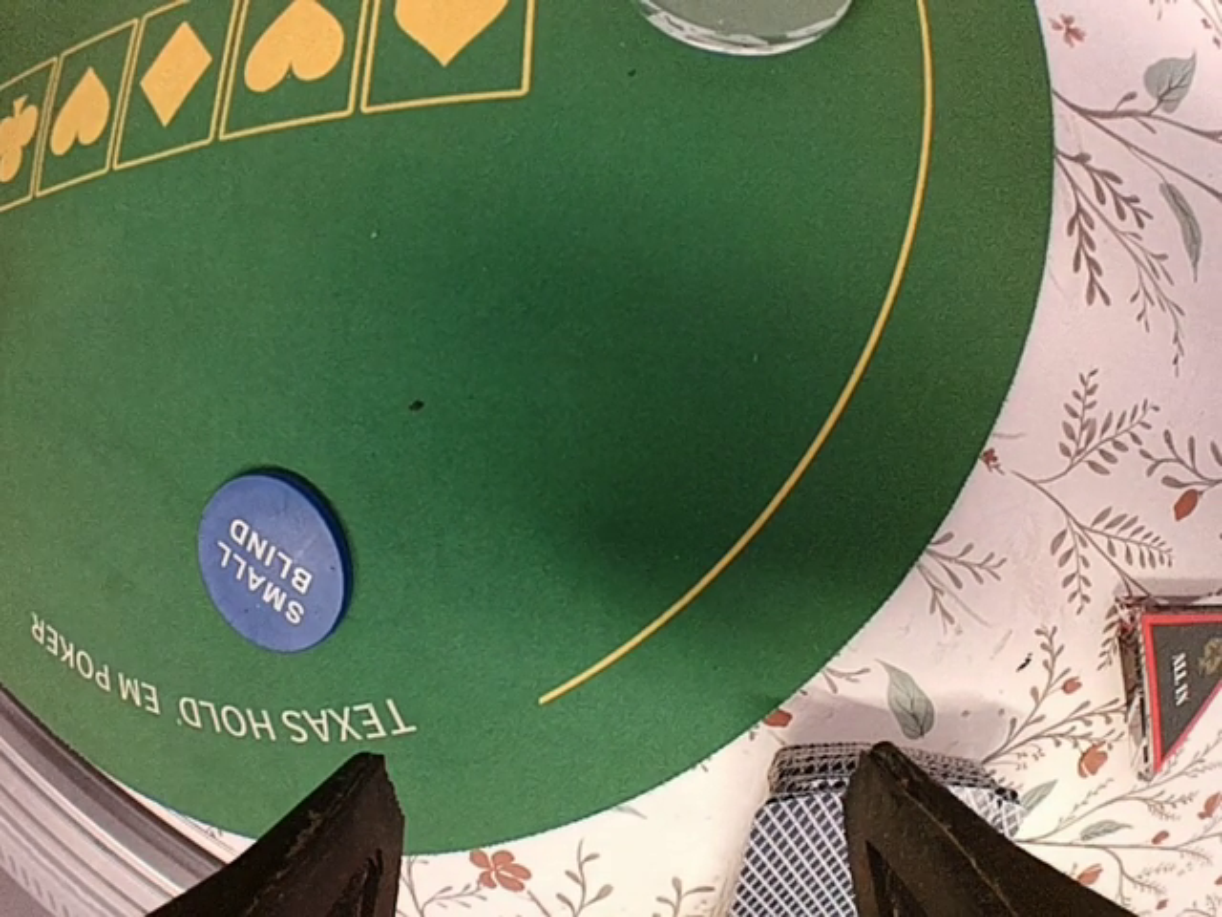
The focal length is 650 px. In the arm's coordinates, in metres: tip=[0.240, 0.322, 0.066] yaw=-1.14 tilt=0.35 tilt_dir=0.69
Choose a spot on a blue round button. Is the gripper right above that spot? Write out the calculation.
Blue round button: pixel (273, 549)
Where the gripper would land: (642, 654)
Error right in the image ~ -0.092 m
Error up in the image ~ 0.025 m
Image right, in the arm's axes = (cos(yaw), sin(yaw)) = (cos(-1.14), sin(-1.14)) = (0.418, -0.909)
Image up, in the arm's axes = (-sin(yaw), cos(yaw)) = (0.909, 0.418)
Move = error right * image right + error up * image up = -0.092 * (0.418, -0.909) + 0.025 * (0.909, 0.418) = (-0.016, 0.094) m
New position = tip + move = (0.240, 0.322) + (-0.016, 0.094) = (0.224, 0.416) m
Distance to move = sqrt((-0.016)**2 + 0.094**2) = 0.095 m
Lined up (within 0.02 m)? 0.095 >= 0.02, so no
